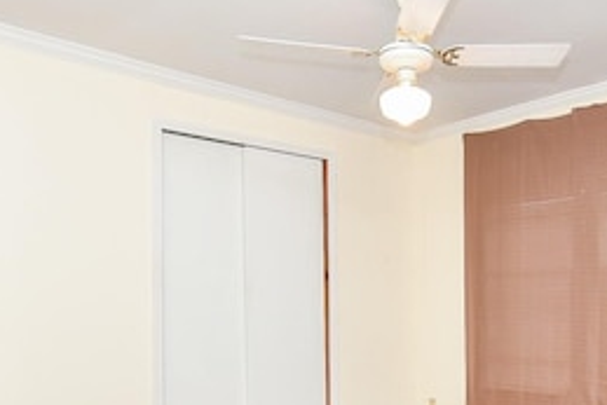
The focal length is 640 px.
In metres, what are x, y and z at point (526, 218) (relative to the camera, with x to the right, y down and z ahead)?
(1.64, 0.12, 4.56)

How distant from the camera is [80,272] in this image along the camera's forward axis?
385cm

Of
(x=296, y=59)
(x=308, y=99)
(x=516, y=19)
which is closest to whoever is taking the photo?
(x=516, y=19)

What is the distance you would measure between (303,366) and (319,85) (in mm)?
2000

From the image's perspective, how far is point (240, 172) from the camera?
4623mm

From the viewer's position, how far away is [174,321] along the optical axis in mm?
4207

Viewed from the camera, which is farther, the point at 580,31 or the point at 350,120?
the point at 350,120

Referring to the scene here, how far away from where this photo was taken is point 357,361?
4.97 m

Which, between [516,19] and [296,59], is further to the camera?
[296,59]

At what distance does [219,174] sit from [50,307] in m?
1.39

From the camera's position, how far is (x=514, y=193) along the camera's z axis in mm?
4666

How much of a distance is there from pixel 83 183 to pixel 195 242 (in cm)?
78

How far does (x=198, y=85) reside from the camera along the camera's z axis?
4410mm

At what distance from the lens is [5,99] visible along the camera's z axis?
3.75 metres

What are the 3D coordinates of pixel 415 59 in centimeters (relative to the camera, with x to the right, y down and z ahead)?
(46, -55, 260)

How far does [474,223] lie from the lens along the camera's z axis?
4.93 m

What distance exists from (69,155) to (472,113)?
2.82m

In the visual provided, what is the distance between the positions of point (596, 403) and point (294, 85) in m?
2.93

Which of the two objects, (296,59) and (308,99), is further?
(308,99)

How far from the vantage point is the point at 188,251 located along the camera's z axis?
171 inches

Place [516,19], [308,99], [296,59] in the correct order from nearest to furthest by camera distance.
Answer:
[516,19]
[296,59]
[308,99]

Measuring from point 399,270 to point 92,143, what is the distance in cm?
259

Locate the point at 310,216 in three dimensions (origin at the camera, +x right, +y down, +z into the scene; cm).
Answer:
(8, 13, 493)
